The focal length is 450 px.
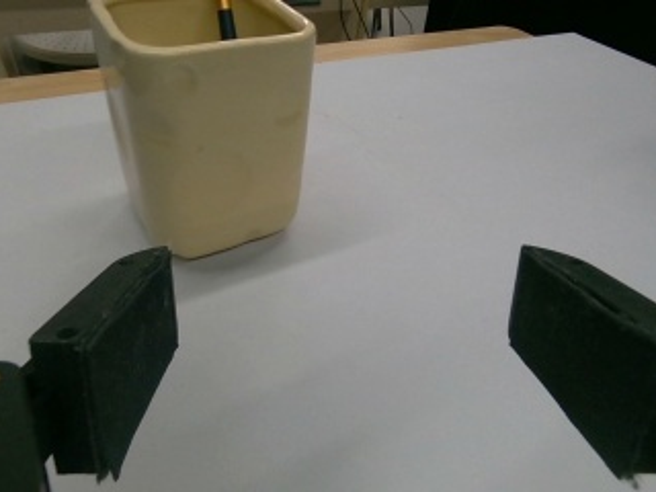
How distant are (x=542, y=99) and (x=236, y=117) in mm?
365

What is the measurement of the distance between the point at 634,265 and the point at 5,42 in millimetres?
1587

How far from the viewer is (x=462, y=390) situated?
192 mm

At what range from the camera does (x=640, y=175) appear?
0.354m

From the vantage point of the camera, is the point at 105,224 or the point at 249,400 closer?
the point at 249,400

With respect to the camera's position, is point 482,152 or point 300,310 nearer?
point 300,310

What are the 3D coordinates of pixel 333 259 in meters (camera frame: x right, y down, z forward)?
(0.002, 0.007, 0.241)

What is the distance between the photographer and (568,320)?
0.274 feet

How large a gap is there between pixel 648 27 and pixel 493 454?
141.7 cm

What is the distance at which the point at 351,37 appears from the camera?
1626 mm

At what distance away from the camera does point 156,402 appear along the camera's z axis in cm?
16.9

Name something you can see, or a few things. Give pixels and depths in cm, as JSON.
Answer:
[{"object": "cream square-sided cup", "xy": [206, 117], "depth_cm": 17.2}]

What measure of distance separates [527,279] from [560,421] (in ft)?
0.414

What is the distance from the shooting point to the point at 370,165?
31.5cm

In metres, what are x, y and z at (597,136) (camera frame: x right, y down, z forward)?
(0.230, -0.094, 0.395)

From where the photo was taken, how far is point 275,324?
0.670 feet

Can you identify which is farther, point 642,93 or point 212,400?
point 642,93

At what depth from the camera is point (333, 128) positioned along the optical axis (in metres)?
0.346
